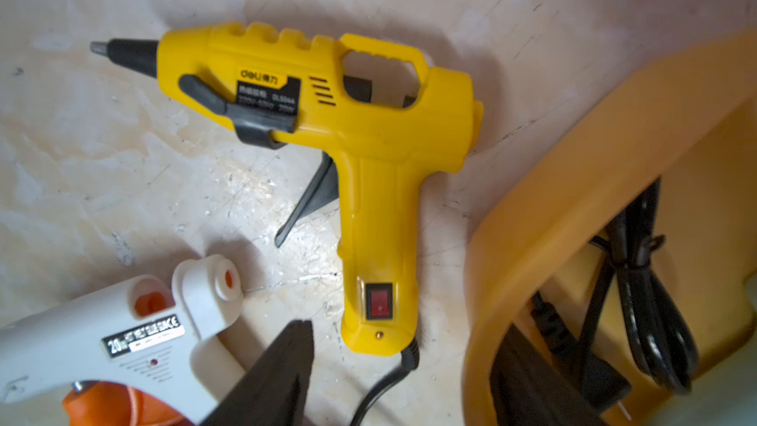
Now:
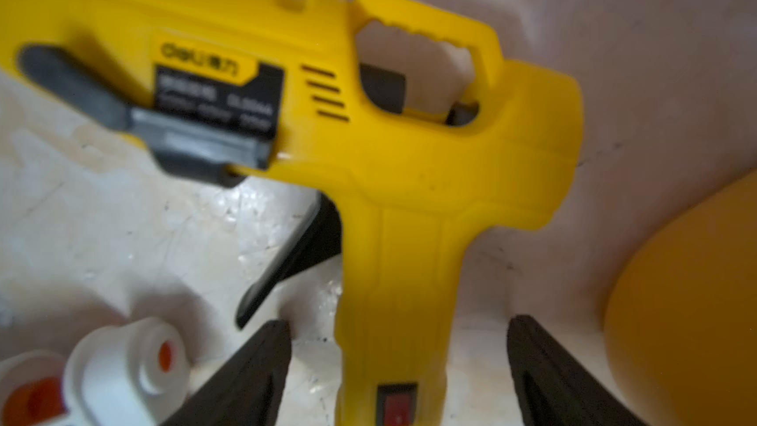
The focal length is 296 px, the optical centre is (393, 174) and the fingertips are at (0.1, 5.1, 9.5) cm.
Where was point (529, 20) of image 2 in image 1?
[457, 42]
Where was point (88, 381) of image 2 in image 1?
[185, 286]
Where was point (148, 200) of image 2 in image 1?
[219, 174]
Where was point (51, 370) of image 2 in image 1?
[157, 287]
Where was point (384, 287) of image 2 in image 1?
[363, 211]
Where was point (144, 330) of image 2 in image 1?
[216, 259]
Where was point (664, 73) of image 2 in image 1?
[557, 69]
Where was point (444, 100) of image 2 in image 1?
[406, 97]
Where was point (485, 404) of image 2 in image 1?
[455, 329]
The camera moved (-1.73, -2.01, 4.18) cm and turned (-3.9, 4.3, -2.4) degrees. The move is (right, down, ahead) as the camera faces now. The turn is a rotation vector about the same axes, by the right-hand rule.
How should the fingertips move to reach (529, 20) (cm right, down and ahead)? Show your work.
In image 1: (457, 42)
Lens distortion: small
Without the rotation = (457, 42) rotated by (3.9, -4.3, 2.4) degrees = (442, 22)
Shift in x = 442 - 529 = -87 px
Pixels from centre = 442 - 393 = 49 px
Depth = (focal length * move right - pixels from centre * move ahead) / shift = (296 * (-1.73) - 49 * 4.18) / (-87) = (-512.08 - 204.82) / (-87) = -716.9 / (-87) = 8.2 cm
Right of the camera ≈ 3.8 cm
Down from the camera ≈ -4.0 cm
From the fingertips = (right, down, depth) - fingertips = (3.8, -4.0, 8.2) - (0.1, 5.1, 9.5) = (3.7, -9.1, -1.3) cm
Between the fingers? no
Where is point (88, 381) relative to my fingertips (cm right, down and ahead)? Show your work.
In image 1: (185, 286)
Lens distortion: small
Without the rotation = (185, 286) rotated by (3.9, -4.3, 2.4) degrees = (151, 260)
Shift in y = 260 - 381 = -121 px
Pixels from centre = 260 - 174 = 86 px
Depth = (focal length * move down - pixels from centre * move ahead) / shift = (296 * (-2.01) - 86 * 4.18) / (-121) = (-594.96 - 359.48) / (-121) = -954.44 / (-121) = 7.9 cm
Right of the camera ≈ -8.2 cm
Down from the camera ≈ 5.2 cm
From the fingertips = (right, down, depth) - fingertips = (-8.2, 5.2, 7.9) - (0.1, 5.1, 9.5) = (-8.3, 0.1, -1.6) cm
Between the fingers? no
